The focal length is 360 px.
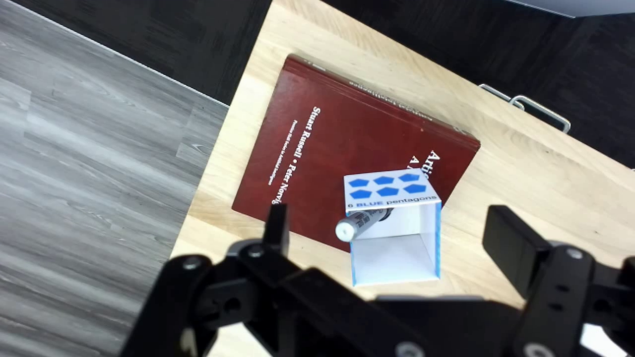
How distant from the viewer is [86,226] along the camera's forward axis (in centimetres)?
152.1

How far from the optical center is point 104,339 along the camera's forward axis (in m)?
1.755

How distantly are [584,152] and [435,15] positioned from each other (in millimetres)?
895

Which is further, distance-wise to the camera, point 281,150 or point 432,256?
point 281,150

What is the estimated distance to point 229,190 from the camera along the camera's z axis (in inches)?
19.15

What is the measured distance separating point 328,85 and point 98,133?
4.233ft

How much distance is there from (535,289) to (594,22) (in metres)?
1.490

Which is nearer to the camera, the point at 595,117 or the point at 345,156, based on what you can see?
the point at 345,156

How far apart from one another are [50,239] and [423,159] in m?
1.721

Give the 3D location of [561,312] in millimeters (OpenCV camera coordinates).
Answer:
(55, 30, 83)

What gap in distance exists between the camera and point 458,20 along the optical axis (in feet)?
3.934

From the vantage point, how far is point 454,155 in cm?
42.2

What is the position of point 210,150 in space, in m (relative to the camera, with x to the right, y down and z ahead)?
(-0.415, -0.108, 1.382)

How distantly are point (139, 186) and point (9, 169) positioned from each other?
51.7 cm

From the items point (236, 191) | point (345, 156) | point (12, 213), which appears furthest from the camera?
point (12, 213)

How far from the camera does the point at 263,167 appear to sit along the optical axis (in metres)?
0.436

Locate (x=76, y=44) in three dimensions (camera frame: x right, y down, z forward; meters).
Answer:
(-0.841, -0.465, 1.260)

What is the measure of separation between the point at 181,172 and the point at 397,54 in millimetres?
1185

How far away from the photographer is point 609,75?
1252mm

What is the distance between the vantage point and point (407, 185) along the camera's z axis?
38.7cm

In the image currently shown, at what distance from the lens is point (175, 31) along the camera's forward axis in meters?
1.233

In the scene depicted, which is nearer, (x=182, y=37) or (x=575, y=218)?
(x=575, y=218)

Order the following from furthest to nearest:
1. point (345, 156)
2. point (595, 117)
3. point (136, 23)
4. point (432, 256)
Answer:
point (595, 117) → point (136, 23) → point (345, 156) → point (432, 256)
